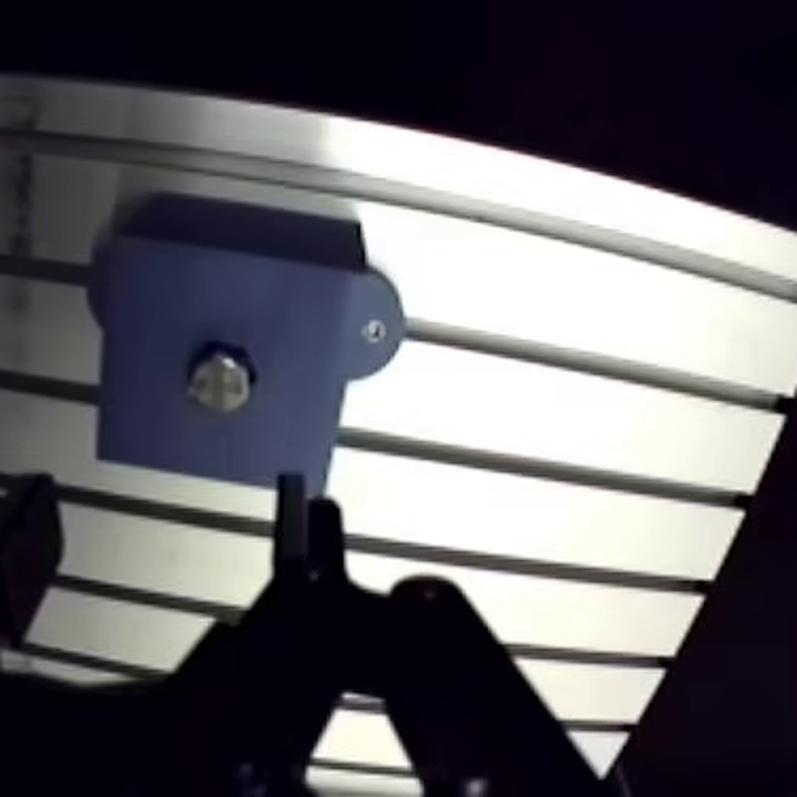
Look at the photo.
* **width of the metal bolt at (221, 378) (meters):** 0.018
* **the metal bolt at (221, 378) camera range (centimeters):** 23.2
